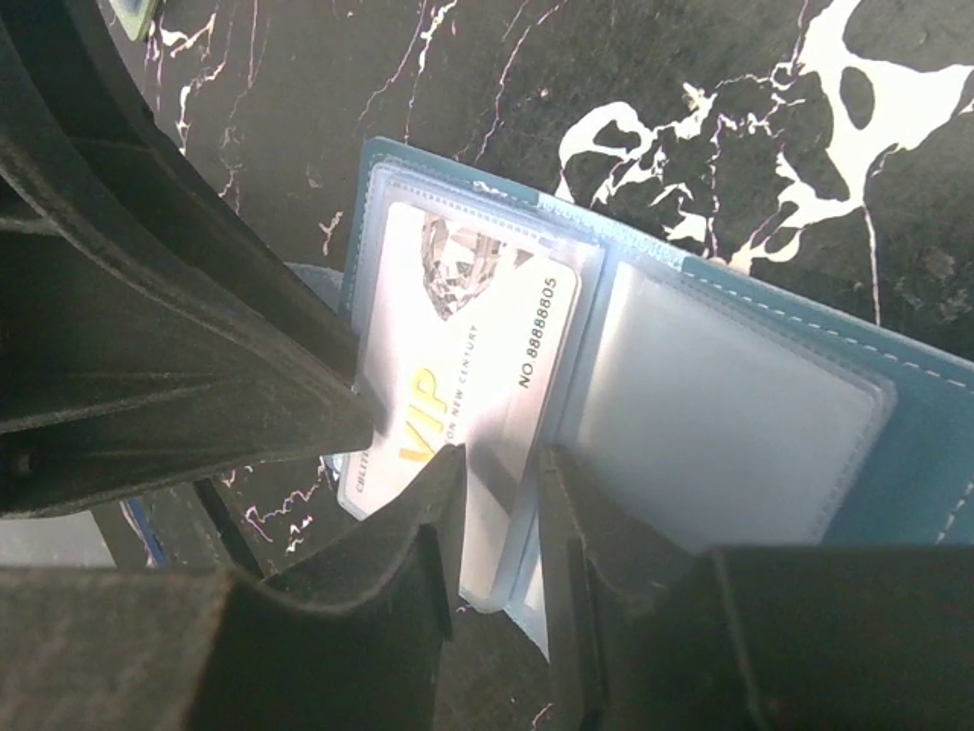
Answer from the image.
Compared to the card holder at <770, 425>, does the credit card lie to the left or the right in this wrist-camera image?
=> Left
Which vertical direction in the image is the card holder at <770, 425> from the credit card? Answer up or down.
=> Down
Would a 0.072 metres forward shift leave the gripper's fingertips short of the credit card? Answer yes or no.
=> No
